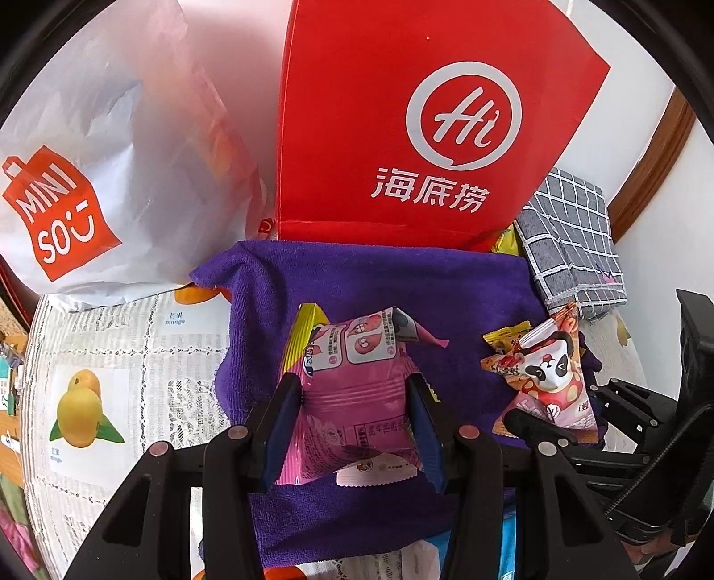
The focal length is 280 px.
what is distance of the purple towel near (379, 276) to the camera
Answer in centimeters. Roughly 23.0 cm.
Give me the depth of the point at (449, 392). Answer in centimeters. 19.7 cm.
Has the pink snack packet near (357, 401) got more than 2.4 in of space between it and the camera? Yep.
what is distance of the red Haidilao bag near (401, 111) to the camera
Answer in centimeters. The red Haidilao bag near (401, 111) sits about 12.5 cm away.
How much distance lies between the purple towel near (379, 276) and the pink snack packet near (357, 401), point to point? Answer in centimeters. Just about 14.7 cm.
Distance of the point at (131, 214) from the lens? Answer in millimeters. I'd estimate 108 mm.
